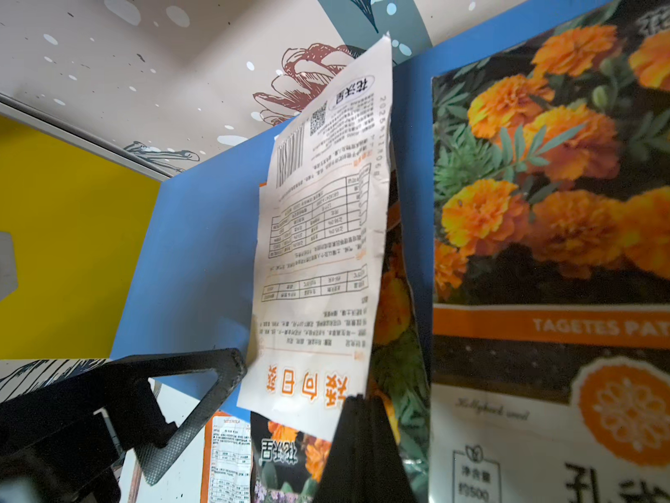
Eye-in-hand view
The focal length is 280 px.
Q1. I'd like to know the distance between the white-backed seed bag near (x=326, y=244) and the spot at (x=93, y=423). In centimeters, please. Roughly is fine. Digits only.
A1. 15

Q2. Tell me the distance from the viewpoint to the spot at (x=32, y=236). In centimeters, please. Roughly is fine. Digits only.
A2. 30

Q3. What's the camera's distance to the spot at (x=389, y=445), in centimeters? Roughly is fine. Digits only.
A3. 7

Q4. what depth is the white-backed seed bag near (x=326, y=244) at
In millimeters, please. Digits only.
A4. 147

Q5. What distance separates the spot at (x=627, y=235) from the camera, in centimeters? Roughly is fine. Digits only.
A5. 8

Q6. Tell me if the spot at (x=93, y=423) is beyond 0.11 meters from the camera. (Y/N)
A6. Y

